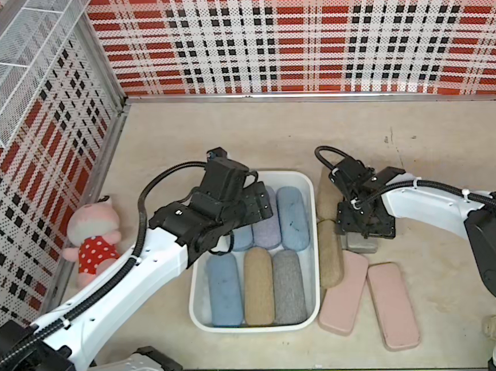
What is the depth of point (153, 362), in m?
0.652
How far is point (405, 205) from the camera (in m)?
0.648
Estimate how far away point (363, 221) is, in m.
0.810
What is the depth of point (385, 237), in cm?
85.7
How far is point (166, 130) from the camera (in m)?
1.167
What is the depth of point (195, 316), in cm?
77.7
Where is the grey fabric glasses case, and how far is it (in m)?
(289, 308), 0.818 m
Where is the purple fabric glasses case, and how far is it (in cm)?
(266, 234), 92.2 cm
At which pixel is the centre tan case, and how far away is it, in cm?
(258, 287), 84.4 cm
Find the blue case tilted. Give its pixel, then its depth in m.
(241, 237), 0.918 m
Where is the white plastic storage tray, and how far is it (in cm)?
(309, 181), 96.5 cm
